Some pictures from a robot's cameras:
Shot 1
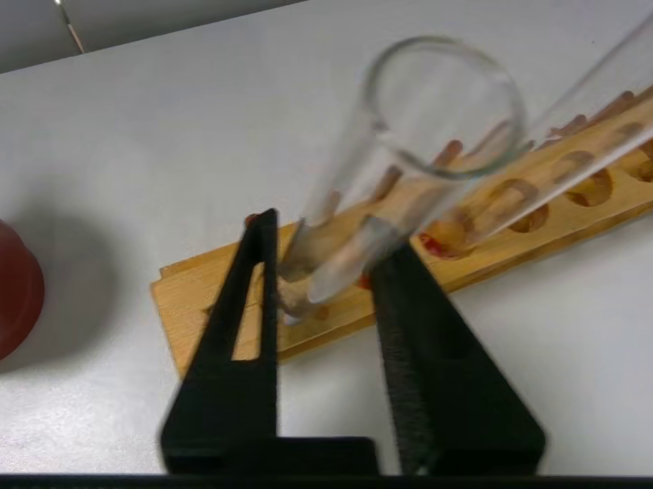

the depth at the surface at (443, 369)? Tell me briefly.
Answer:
It's roughly 8.0 cm from the lens.
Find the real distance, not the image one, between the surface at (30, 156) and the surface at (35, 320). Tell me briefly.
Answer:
Around 9.5 cm, point to point.
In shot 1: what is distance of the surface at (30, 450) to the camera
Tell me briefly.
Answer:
The camera is 18.6 cm from the surface at (30, 450).
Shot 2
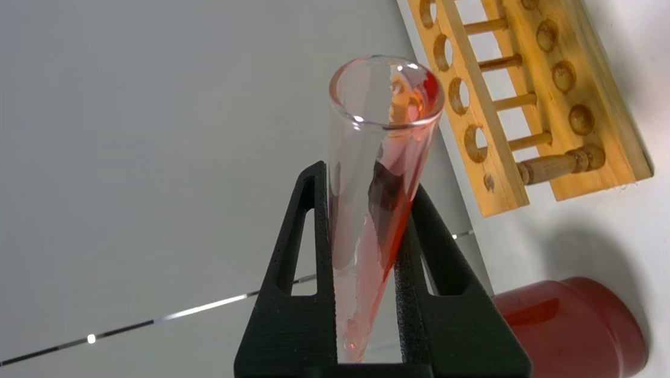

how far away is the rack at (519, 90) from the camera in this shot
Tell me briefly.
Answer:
That's 28.3 cm.
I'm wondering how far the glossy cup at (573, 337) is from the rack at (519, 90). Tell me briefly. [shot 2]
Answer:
Straight line: 16.8 cm.
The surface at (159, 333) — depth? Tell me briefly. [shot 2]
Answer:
It's roughly 38.1 cm from the lens.
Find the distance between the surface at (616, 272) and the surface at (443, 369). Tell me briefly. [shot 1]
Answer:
My estimate is 23.3 cm.
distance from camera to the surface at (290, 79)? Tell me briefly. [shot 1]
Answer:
The camera is 27.4 cm from the surface at (290, 79).
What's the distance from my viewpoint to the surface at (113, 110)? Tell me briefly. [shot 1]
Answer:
Estimated at 24.9 cm.
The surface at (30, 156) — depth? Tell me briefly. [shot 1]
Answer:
The surface at (30, 156) sits about 23.2 cm away.
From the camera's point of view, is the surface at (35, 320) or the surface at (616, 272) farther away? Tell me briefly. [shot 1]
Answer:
The surface at (616, 272) is more distant.
